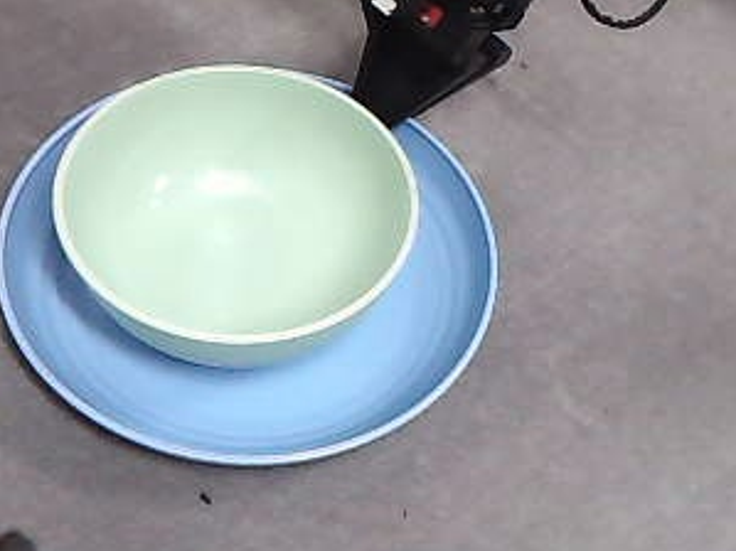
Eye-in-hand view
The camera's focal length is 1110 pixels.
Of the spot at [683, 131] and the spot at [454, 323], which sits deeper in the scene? spot at [683, 131]
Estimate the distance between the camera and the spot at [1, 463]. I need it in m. 0.417
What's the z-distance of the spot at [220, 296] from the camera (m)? 0.477
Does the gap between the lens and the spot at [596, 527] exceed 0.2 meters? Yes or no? Yes.
